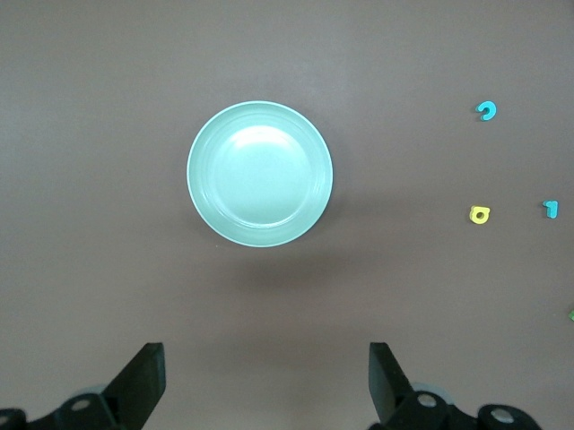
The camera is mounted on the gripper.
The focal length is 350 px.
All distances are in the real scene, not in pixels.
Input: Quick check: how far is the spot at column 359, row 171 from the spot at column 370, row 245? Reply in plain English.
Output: I get 11.1 centimeters.
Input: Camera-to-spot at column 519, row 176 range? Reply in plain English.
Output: Close to 49.3 centimeters.
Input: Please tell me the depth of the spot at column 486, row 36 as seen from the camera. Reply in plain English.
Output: Its depth is about 45.4 centimeters.
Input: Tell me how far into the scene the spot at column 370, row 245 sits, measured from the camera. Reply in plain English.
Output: I'd say 51.6 centimeters.
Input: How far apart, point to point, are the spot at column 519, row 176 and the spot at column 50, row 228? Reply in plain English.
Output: About 69.1 centimeters, straight-line.
